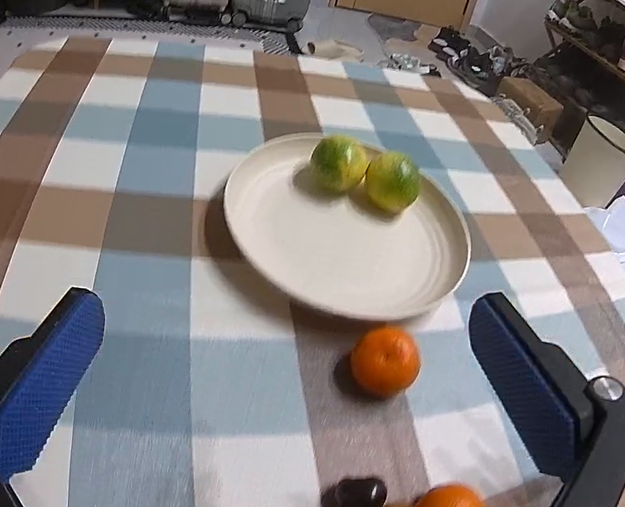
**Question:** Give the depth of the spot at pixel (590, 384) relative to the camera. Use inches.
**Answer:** 3.0 inches

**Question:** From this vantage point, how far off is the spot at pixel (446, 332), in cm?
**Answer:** 32.0 centimetres

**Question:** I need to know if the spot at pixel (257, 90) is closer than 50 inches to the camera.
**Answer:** Yes

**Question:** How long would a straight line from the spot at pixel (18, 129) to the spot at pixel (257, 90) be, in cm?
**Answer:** 27.8 centimetres

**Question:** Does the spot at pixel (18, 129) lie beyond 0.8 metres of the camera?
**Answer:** No

